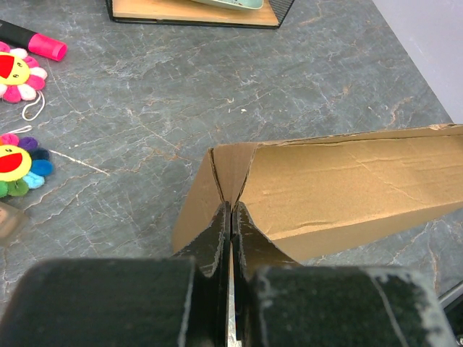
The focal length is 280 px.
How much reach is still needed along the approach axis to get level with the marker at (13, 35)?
25.6 centimeters more.
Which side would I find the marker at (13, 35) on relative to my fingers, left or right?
Left, I think.
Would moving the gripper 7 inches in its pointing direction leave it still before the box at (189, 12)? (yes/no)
yes
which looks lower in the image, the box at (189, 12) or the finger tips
The finger tips are lower in the image.
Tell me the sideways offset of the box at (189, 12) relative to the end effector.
My estimate is 7.1 centimeters to the left.
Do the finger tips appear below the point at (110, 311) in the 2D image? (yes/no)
No.
